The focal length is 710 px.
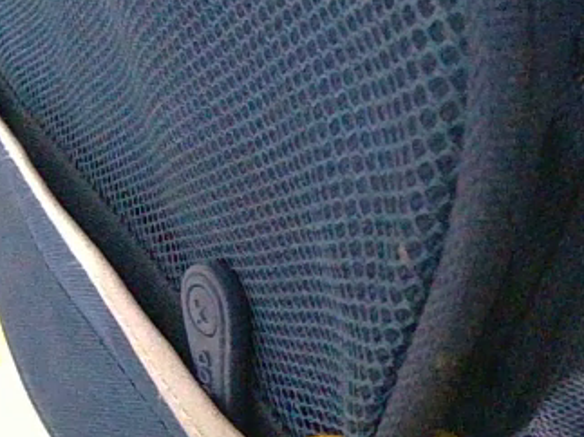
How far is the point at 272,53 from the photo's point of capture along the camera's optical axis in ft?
0.29

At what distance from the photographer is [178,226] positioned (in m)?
0.12

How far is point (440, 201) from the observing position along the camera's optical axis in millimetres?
67

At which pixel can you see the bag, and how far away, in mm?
(254, 55), 90 mm

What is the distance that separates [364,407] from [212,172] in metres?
0.04

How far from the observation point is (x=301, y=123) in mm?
85

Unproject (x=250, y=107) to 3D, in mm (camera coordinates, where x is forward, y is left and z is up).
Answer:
(94, 5, 15)

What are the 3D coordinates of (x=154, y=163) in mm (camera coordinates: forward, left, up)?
(121, 22, 9)

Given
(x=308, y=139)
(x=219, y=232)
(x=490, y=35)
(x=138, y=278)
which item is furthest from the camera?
(x=138, y=278)

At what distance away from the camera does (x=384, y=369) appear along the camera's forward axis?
0.07 metres

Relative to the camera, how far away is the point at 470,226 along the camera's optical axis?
0.216 feet

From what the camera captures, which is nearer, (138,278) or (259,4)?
(259,4)

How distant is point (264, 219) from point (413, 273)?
0.03m

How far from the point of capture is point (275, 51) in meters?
0.09

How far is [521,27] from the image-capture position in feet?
0.20

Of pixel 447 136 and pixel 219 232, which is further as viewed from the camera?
pixel 219 232

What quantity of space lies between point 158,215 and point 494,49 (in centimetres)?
7.6
